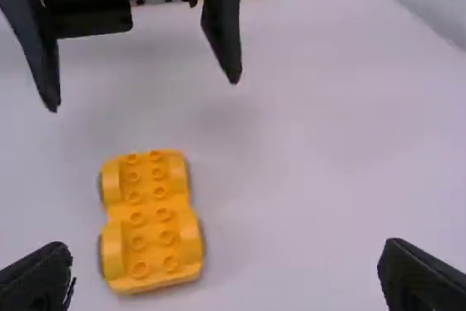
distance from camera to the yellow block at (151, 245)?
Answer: 19.2 centimeters
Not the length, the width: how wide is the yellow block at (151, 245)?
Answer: 5.3 centimeters
